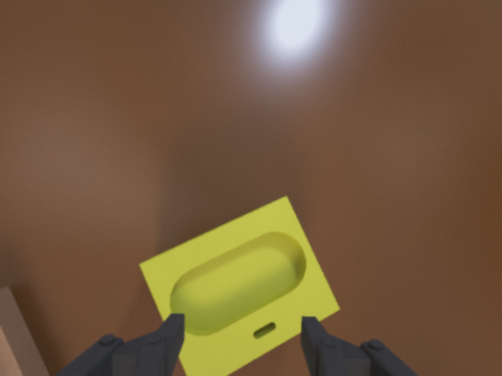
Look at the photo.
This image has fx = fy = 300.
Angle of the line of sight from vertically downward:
13°
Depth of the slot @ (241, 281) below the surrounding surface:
1 cm
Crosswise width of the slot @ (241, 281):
4 cm
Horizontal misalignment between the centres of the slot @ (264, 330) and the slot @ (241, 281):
3 cm
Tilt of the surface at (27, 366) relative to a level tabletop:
90°
